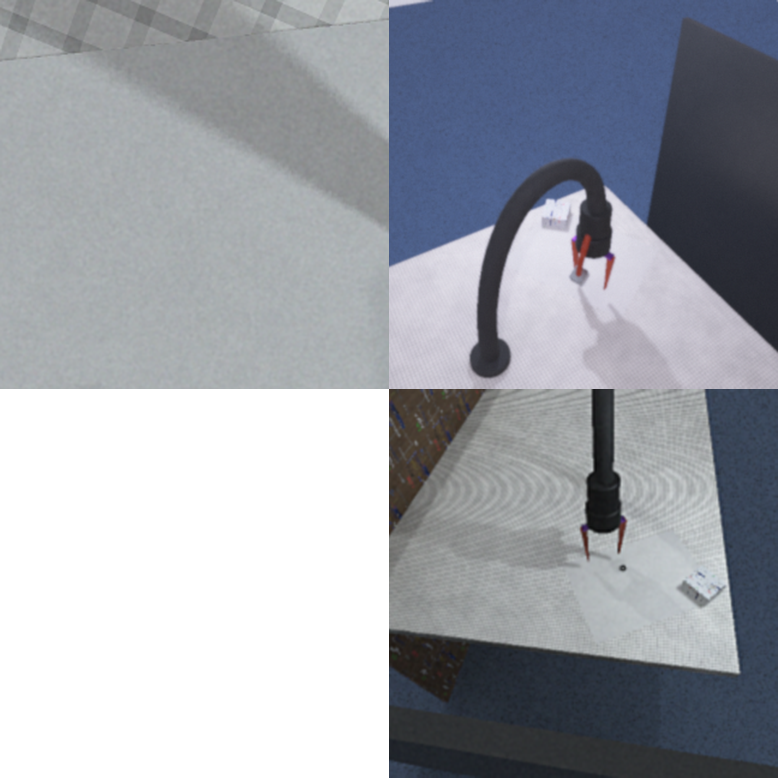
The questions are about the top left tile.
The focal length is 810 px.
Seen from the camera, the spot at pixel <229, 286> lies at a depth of 13.5 cm.
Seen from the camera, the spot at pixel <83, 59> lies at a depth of 12.1 cm.
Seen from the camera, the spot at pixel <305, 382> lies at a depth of 14.2 cm.
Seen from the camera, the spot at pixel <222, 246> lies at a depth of 13.2 cm.
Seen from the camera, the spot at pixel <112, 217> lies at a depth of 13.1 cm.
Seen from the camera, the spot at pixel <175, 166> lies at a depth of 12.7 cm.
